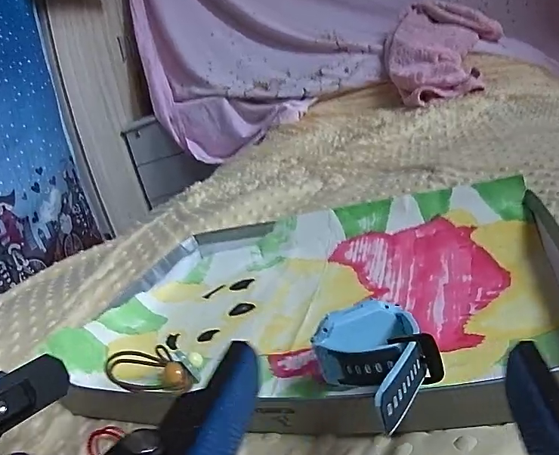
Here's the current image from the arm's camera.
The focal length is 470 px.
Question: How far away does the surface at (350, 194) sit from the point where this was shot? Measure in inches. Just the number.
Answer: 22.3

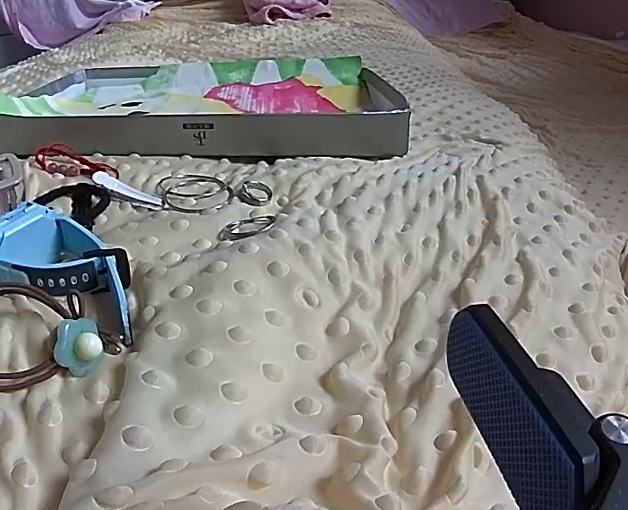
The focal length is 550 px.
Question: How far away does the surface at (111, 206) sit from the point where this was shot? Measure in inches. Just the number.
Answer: 13.5

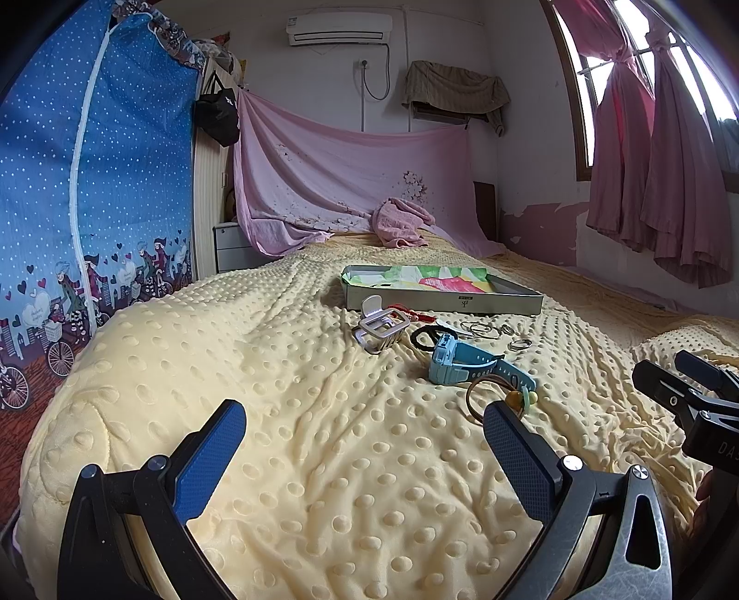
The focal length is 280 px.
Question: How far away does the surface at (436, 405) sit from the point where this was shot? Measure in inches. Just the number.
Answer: 8.6

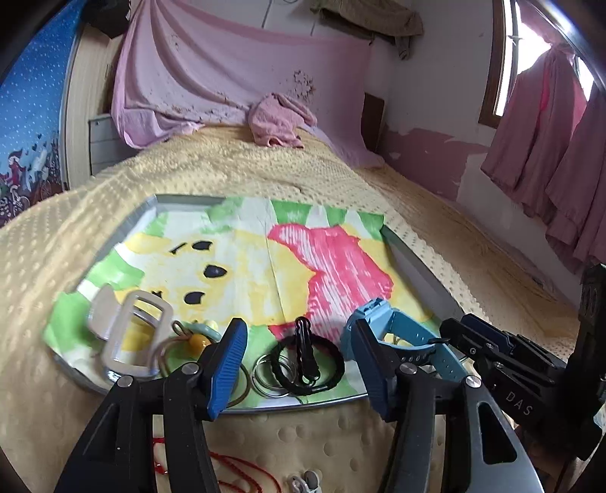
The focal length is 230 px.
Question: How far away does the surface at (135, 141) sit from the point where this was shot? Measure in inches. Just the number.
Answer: 32.0

